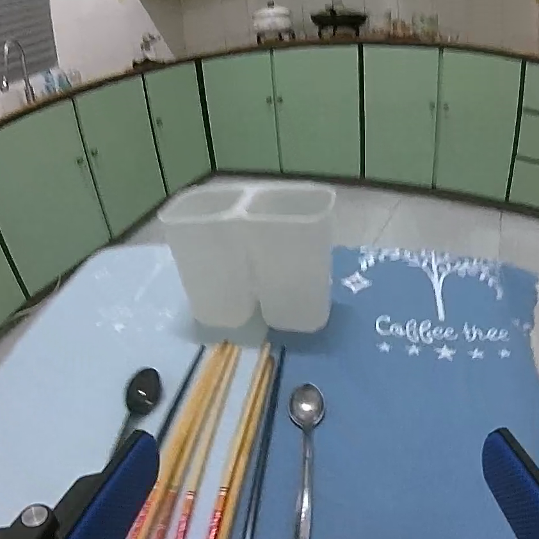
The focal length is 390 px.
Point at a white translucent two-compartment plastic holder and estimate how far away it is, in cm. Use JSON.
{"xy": [250, 256], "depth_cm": 33.2}
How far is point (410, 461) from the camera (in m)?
0.268
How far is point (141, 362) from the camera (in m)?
0.355
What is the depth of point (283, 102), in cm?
178.4
